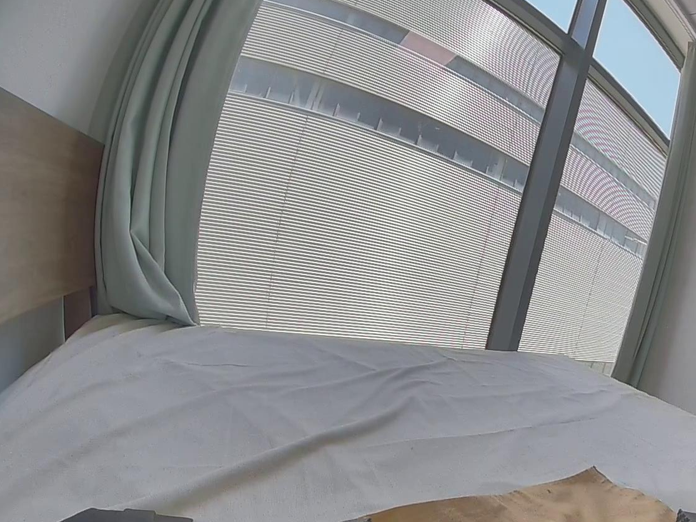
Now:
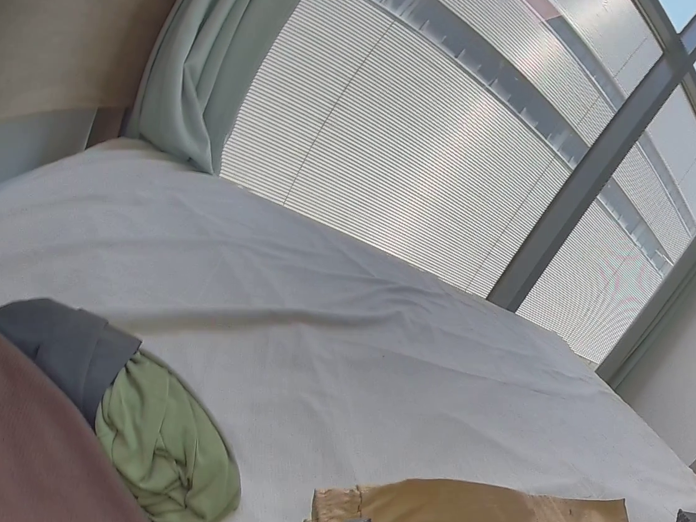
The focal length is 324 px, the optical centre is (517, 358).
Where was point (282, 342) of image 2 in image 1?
[316, 471]
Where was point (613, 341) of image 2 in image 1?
[619, 335]
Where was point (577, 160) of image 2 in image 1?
[522, 182]
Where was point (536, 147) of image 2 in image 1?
[479, 184]
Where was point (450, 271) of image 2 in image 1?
[444, 328]
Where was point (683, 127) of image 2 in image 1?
[606, 115]
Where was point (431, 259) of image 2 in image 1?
[421, 325]
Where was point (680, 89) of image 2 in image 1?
[588, 83]
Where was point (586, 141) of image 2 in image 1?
[523, 162]
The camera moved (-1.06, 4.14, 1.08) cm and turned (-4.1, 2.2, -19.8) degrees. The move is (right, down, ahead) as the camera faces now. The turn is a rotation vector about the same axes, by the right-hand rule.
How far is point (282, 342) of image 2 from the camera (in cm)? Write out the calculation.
Same point in image 1: (316, 471)
Lens distortion: too large to triangulate
Estimated depth ≈ 35.7 cm
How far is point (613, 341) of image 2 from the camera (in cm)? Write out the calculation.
Same point in image 1: (619, 335)
Lens distortion: small
Without the rotation = (619, 335) rotated by (4.1, -2.2, 19.8) degrees = (612, 346)
Shift in y = 346 - 341 = 5 px, too small to triangulate
Estimated depth ≈ 217.4 cm
